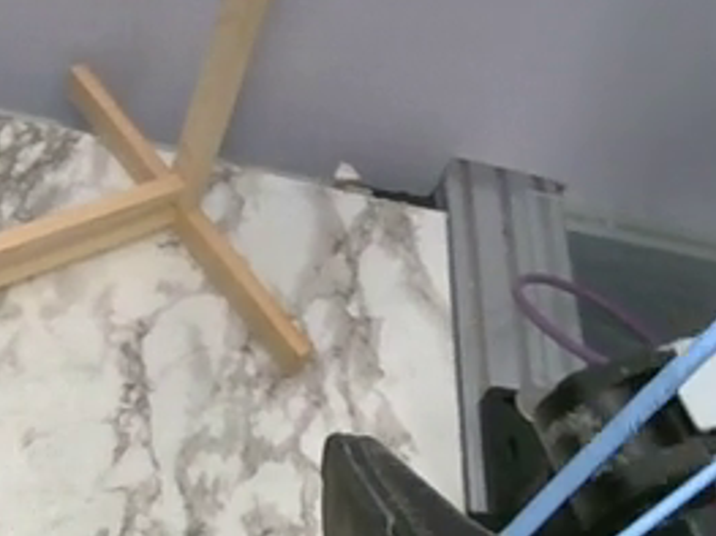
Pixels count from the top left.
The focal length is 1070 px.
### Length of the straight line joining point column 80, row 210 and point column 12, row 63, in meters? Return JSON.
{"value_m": 0.179}

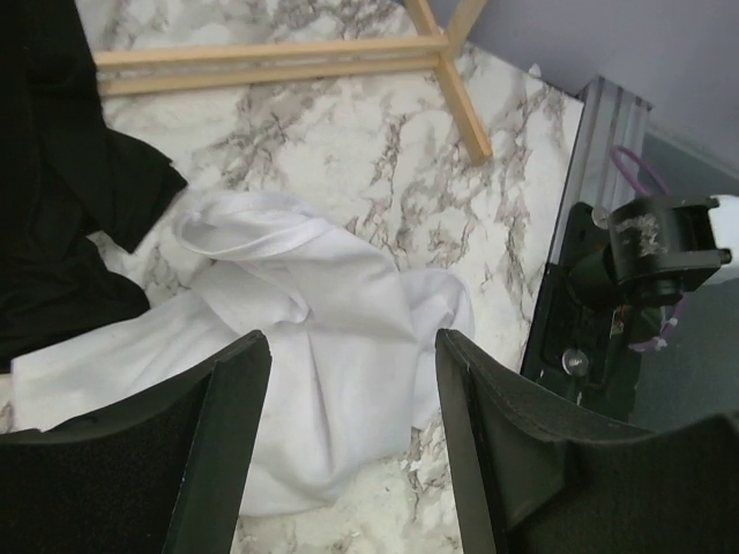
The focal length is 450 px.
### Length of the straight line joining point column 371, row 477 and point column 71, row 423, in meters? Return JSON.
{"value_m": 0.335}

